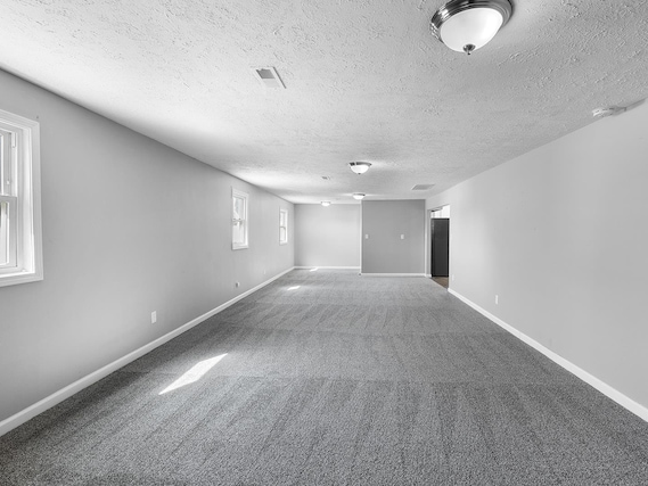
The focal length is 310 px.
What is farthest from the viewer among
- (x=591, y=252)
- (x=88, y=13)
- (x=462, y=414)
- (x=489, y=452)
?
(x=591, y=252)

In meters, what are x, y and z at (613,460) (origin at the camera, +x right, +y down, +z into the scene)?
(1.63, 1.22, 1.69)

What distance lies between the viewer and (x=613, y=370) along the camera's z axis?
2.35 metres

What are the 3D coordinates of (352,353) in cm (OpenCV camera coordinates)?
(31, 117, 332)

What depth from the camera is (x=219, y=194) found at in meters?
5.07

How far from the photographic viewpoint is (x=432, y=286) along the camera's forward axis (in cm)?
747

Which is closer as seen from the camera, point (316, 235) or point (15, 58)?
point (15, 58)

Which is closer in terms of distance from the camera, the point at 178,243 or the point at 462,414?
the point at 462,414

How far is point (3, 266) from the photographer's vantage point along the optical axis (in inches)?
84.6

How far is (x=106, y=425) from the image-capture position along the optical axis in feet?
7.00

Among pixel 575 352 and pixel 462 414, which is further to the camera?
pixel 575 352

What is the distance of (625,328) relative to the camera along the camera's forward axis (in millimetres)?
2250

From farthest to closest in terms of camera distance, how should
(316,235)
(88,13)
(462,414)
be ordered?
1. (316,235)
2. (462,414)
3. (88,13)

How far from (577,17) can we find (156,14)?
1.91m

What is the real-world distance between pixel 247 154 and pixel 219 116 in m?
1.28

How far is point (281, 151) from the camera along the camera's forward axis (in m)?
3.85

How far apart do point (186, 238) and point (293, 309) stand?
2.07 metres

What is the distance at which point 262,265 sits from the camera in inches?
293

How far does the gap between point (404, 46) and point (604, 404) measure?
112 inches

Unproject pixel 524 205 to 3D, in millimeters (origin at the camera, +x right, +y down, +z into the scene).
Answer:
(2412, -451, 3657)

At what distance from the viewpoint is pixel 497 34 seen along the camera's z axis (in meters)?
1.51

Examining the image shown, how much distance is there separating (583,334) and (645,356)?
0.59 metres

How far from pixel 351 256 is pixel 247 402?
8.50m
